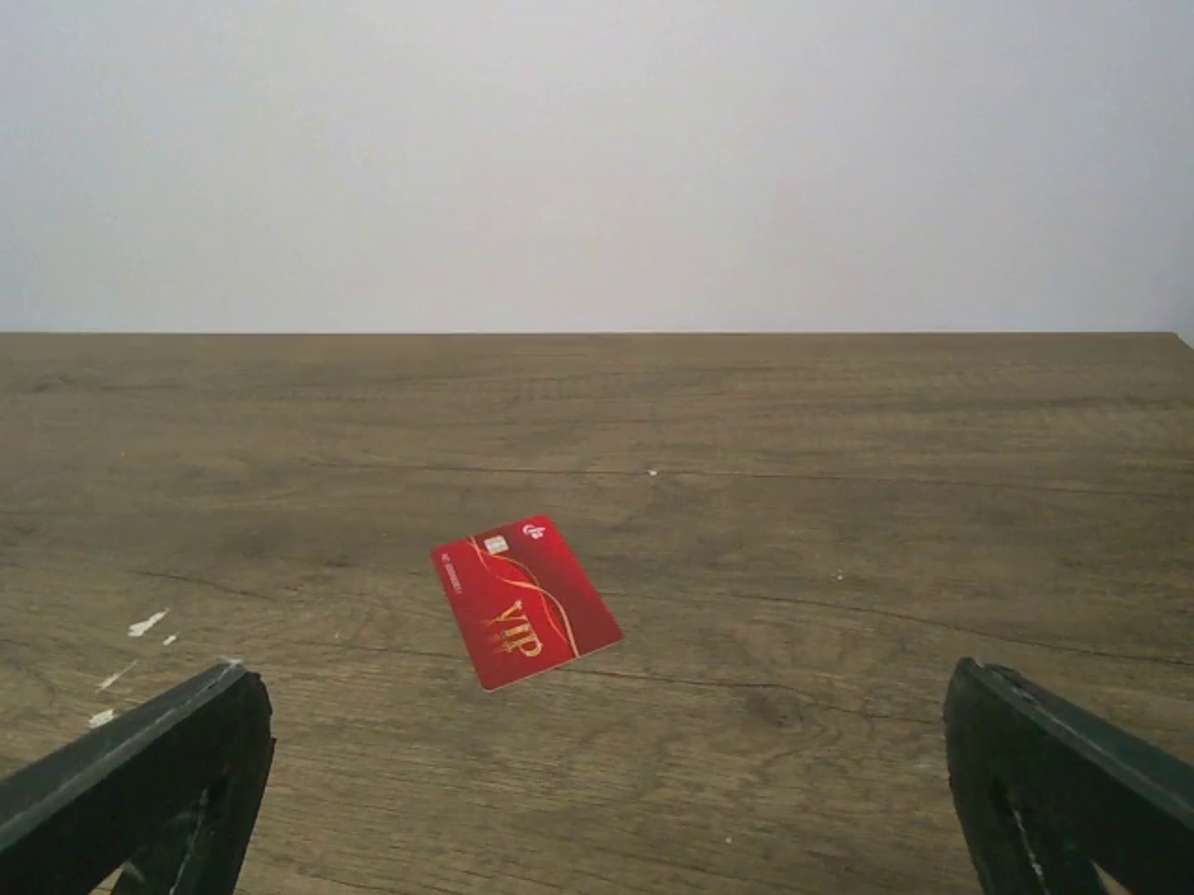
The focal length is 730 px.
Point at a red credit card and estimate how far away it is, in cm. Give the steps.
Location: (525, 601)
Edges: (458, 622), (583, 573)
Apparent span = √((583 - 458)² + (622 - 573)²) = 134 px
Physical span ≈ 5.3 cm
Depth = focal length · physical span / apparent span = 730 · 5.3 / 134 = 28.9 cm
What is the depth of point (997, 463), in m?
0.342
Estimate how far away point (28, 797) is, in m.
0.061
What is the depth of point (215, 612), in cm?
29.2
